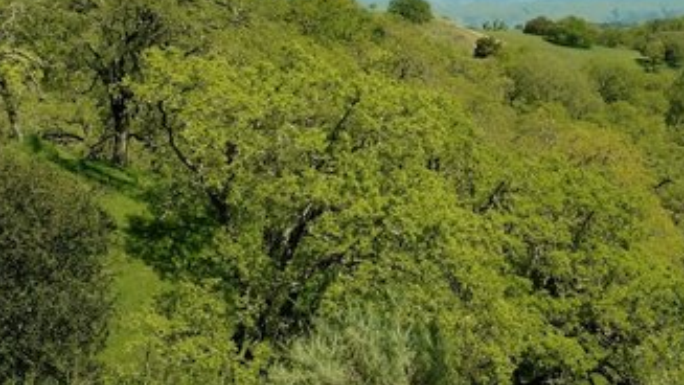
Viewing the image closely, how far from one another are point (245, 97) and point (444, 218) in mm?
7613

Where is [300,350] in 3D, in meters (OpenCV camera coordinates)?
(-0.38, 1.49, 9.40)

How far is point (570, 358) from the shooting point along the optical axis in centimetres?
3154

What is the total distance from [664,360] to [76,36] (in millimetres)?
32921

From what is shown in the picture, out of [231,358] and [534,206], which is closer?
[231,358]

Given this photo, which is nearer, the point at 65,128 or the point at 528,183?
the point at 528,183

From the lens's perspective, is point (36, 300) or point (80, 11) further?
point (80, 11)

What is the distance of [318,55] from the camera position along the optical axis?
4408cm

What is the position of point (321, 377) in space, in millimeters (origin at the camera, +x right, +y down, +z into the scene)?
(-170, 1615, 8673)

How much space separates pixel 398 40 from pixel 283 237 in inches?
1605

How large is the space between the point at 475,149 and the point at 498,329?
10.9 m

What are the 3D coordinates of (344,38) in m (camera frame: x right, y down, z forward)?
(0.24, -10.16, 65.94)

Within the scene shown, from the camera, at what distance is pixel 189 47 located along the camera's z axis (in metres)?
50.7

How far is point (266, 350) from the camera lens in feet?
86.3

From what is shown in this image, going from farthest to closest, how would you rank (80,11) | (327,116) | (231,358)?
(80,11), (327,116), (231,358)

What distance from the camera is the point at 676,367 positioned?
110 ft

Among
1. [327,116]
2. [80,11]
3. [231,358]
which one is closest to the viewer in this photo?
[231,358]

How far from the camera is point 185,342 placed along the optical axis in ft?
86.0

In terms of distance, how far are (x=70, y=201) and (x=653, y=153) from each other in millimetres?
44937

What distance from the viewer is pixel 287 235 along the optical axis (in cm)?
3094

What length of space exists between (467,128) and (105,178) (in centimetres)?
1779

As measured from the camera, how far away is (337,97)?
110ft

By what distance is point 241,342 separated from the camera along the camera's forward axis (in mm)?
29932
